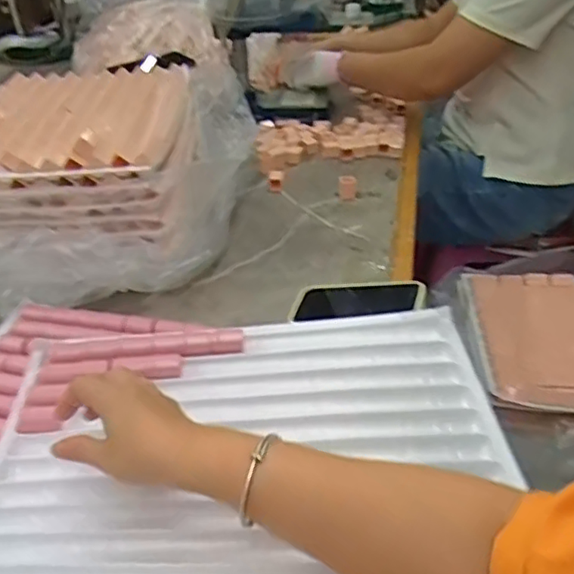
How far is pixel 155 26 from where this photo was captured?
148.8 cm

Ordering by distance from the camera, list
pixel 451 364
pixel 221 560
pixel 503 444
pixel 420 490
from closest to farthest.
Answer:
1. pixel 420 490
2. pixel 221 560
3. pixel 503 444
4. pixel 451 364

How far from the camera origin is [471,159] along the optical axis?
1.18 m

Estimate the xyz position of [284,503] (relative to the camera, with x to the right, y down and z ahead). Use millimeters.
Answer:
(-1, 133, 364)

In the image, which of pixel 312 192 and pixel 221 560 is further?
pixel 312 192

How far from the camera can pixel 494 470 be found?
510mm

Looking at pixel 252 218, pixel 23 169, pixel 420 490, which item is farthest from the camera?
pixel 252 218

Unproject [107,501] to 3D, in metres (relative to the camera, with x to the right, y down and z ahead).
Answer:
(-0.144, 0.173, 0.468)

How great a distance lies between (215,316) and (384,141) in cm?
54.6

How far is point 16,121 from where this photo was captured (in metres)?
0.84

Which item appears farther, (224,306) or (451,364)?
(224,306)

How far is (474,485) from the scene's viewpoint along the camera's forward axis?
0.35m

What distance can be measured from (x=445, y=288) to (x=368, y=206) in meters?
0.23

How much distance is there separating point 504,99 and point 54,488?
989mm

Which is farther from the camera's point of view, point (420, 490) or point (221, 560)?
point (221, 560)

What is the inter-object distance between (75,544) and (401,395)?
320 mm

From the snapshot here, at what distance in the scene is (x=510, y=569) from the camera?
1.009ft

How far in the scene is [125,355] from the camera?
60.4 centimetres

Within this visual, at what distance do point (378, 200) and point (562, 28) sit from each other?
15.72 inches

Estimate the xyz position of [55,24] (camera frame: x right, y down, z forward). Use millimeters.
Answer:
(-705, -797, 1848)

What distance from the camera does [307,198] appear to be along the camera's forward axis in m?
1.00

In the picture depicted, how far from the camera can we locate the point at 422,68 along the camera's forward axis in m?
1.17

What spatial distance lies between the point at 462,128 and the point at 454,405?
79.7 centimetres
